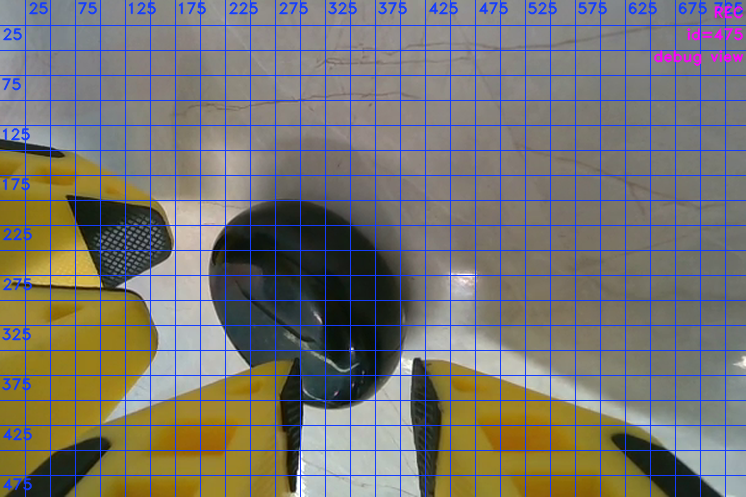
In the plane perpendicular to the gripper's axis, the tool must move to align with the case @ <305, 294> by 10 mm to the left and 16 mm up.
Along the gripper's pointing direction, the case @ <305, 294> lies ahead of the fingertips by 8 mm.
